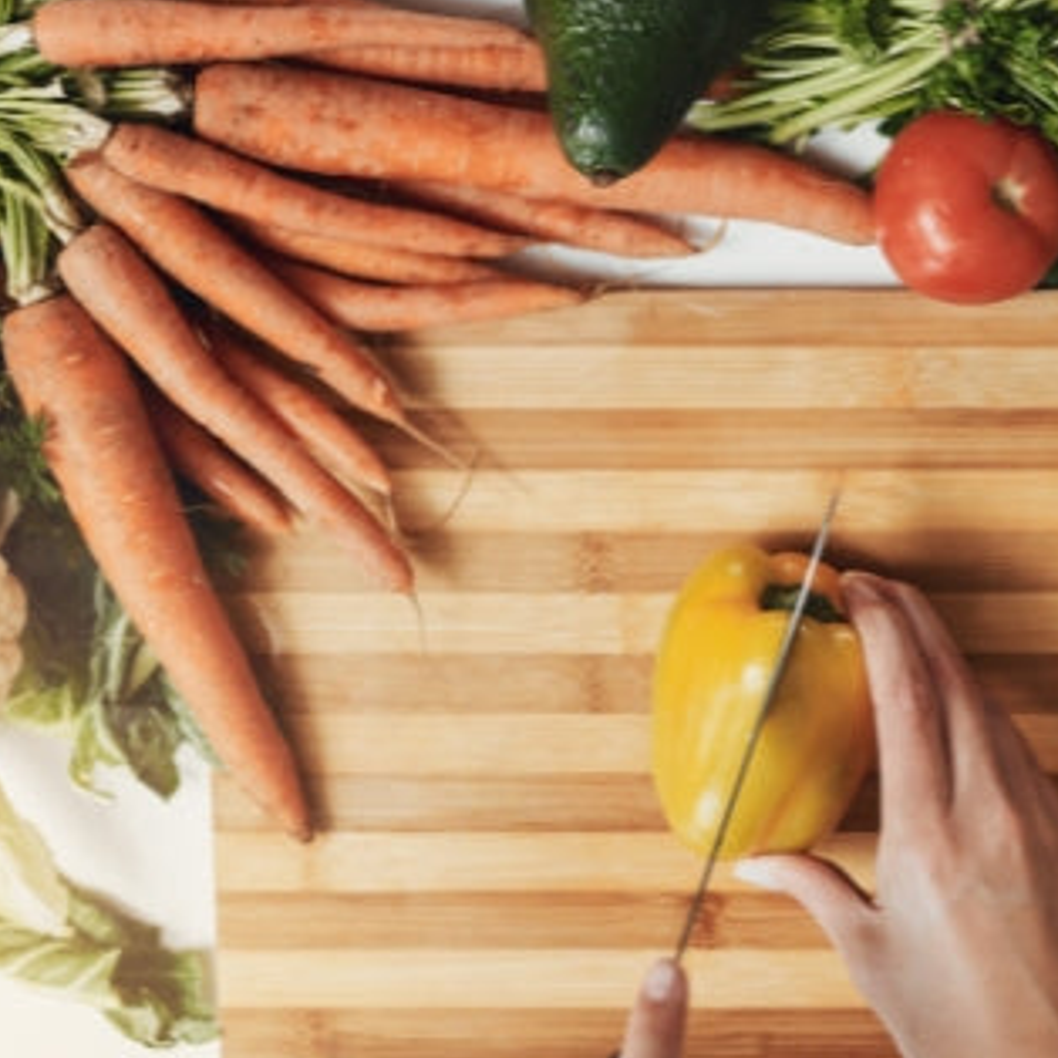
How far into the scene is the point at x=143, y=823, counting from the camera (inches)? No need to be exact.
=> 27 in.
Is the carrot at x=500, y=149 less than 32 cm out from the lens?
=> No.
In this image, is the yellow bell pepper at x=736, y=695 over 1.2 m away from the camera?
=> No.
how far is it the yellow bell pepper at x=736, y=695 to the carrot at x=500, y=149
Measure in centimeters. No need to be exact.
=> 18 cm.
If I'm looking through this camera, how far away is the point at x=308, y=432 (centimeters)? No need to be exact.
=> 64 cm.
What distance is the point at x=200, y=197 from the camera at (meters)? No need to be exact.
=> 0.62 m.
